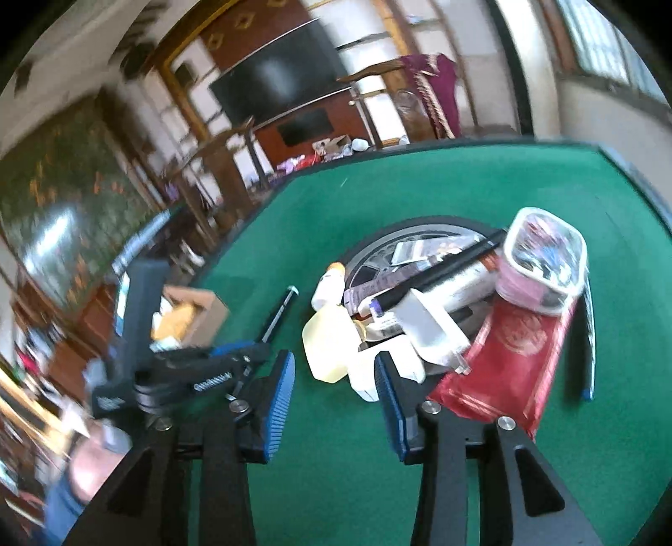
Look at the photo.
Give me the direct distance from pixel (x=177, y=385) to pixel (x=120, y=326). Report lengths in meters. 0.053 meters
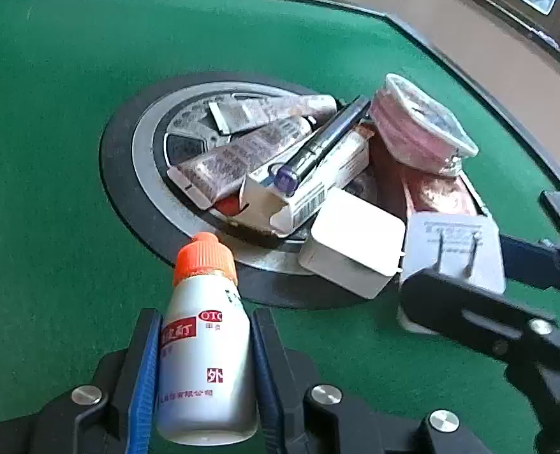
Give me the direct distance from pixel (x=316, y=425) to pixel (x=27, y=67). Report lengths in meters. 0.343 meters
